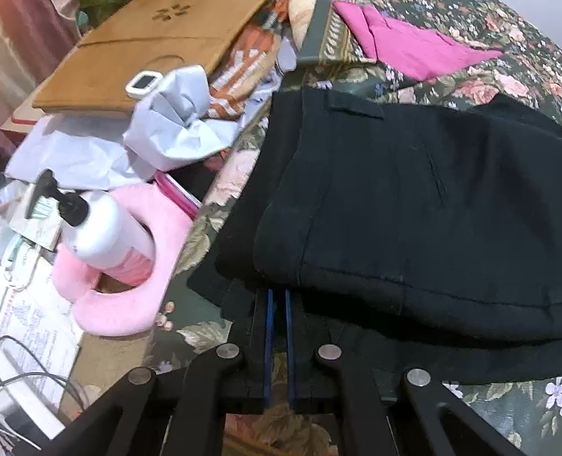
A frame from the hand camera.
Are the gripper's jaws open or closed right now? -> Nearly closed, with a narrow gap
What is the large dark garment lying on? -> The dark garment is lying on a floral-patterned cloth.
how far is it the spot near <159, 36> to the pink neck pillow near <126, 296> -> 40.6 centimeters
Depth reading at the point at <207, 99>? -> 32.6 centimeters
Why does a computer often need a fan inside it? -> A fan moves air over the hot parts so they don't overheat.
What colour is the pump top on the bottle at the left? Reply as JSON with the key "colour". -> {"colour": "black"}
